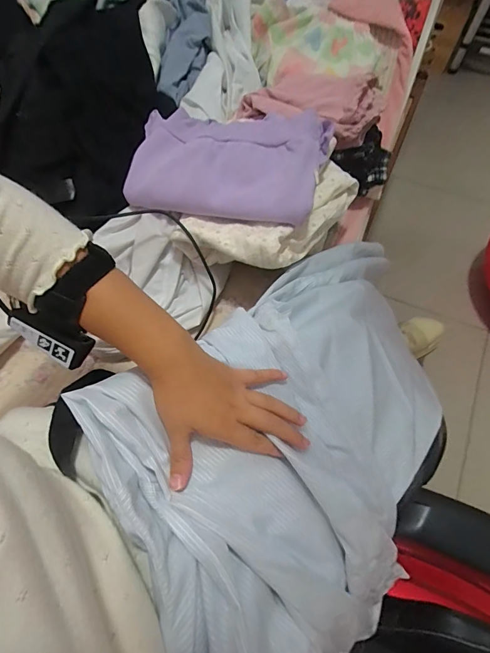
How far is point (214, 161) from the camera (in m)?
0.503
